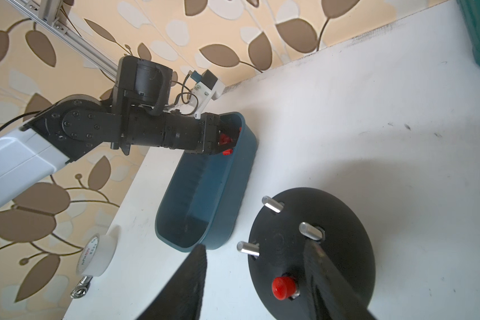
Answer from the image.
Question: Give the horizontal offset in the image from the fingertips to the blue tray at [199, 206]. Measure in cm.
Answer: left 11.6 centimeters

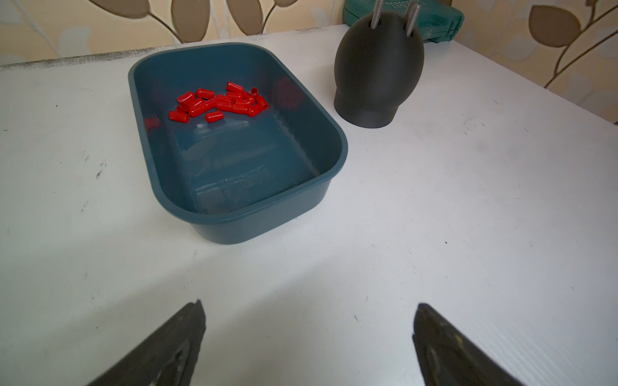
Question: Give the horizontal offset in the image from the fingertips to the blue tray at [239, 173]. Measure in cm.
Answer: left 8.0 centimeters

